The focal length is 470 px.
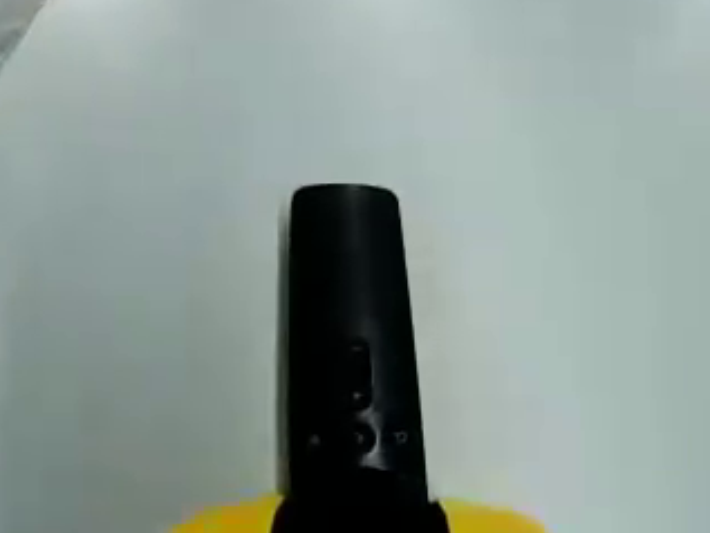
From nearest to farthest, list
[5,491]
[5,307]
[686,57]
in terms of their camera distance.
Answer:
1. [5,491]
2. [5,307]
3. [686,57]

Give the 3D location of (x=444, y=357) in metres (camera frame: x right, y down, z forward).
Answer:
(0.028, 0.028, 0.143)

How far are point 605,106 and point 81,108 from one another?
0.881 feet

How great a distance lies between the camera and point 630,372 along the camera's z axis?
0.136 meters

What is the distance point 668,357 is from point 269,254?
147mm

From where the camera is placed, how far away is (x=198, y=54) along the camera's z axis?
0.226 metres

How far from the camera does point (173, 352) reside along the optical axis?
0.146m

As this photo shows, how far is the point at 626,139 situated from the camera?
187 millimetres

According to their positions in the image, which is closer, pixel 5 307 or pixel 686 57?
pixel 5 307

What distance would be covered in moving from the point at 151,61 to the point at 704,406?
30.4 centimetres

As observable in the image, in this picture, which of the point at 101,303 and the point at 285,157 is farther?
the point at 285,157

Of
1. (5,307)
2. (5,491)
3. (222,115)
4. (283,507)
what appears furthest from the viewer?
(222,115)

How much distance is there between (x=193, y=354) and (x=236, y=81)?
0.135m

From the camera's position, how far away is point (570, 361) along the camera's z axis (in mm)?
140

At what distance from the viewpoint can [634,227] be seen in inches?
6.46

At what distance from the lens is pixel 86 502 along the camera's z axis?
12.1cm

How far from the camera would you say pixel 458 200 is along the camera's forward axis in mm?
171

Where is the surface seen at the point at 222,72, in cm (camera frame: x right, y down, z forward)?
(-6.6, -9.7, 21.5)

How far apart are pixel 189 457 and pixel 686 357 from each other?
0.173 m

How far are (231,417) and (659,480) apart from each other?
139 millimetres

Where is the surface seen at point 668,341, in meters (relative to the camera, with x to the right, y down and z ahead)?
(0.112, 0.026, 0.140)

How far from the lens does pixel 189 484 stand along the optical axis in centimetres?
12.5

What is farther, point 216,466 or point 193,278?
point 193,278
